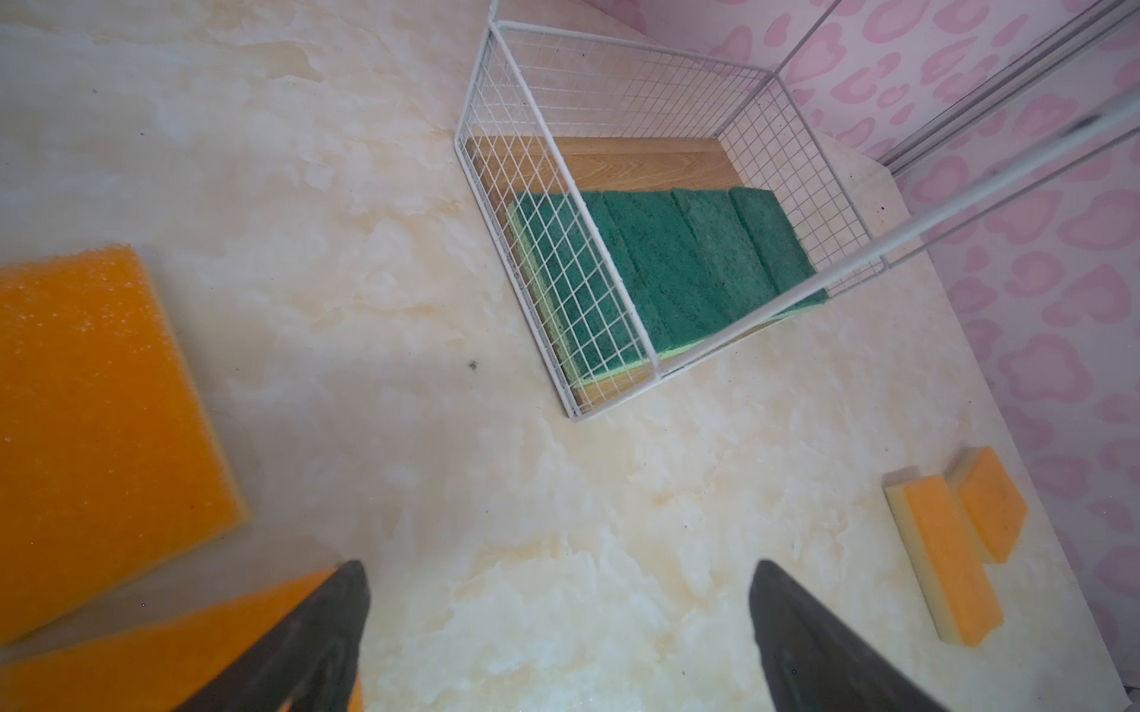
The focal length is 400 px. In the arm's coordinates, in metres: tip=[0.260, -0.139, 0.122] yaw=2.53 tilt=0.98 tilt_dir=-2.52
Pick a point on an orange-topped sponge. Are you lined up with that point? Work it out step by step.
Orange-topped sponge: at (116, 490)
Spot straight below the gripper: (443, 571)
Gap right in the image ~ -0.119 m
Gap up in the image ~ 0.027 m
Image right, in the arm's axes = (cos(yaw), sin(yaw)) = (cos(2.53), sin(2.53)) = (-0.819, 0.574)
Image up, in the arm's axes = (-sin(yaw), cos(yaw)) = (-0.574, -0.819)
Move = gap right * image right + gap up * image up = -0.119 * (-0.819, 0.574) + 0.027 * (-0.574, -0.819) = (0.082, -0.090) m
Target = tip + move = (0.260, -0.139) + (0.082, -0.090) = (0.342, -0.229) m
Length of the move = sqrt(0.082**2 + (-0.090)**2) = 0.122 m
Lined up (within 0.02 m)? 0.122 >= 0.02, so no
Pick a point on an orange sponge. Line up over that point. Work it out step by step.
Orange sponge: at (136, 671)
Spot straight below the gripper: (443, 571)
Gap right in the image ~ -0.098 m
Gap up in the image ~ -0.024 m
Image right, in the arm's axes = (cos(yaw), sin(yaw)) = (cos(2.53), sin(2.53)) = (-0.819, 0.574)
Image up, in the arm's axes = (-sin(yaw), cos(yaw)) = (-0.574, -0.819)
Move = gap right * image right + gap up * image up = -0.098 * (-0.819, 0.574) + (-0.024) * (-0.574, -0.819) = (0.094, -0.037) m
Target = tip + move = (0.260, -0.139) + (0.094, -0.037) = (0.354, -0.176) m
Length of the move = sqrt(0.094**2 + (-0.037)**2) = 0.101 m
Lined up before the move (within 0.02 m)? 0.101 >= 0.02, so no
